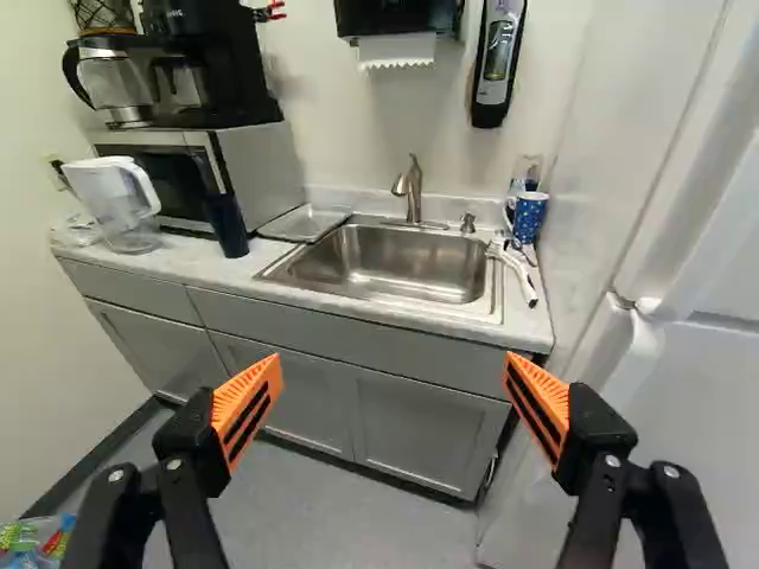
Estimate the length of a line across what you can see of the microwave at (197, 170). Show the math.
True size ≈ 30.6 cm
Opposite edges: (195, 129), (200, 231)
Size in the image = sqrt((200 - 195)^2 + (231 - 129)^2) = 102 px
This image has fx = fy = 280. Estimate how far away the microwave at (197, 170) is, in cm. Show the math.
Depth = focal length * true size / size in the image = 280 * 30.6 / 102 = 84.0 cm
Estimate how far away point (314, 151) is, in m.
1.073
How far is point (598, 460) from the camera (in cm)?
10.5
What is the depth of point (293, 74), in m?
0.952
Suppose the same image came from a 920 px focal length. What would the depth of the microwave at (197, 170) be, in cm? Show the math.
Depth = focal length * true size / size in the image = 920 * 30.6 / 102 = 276.0 cm
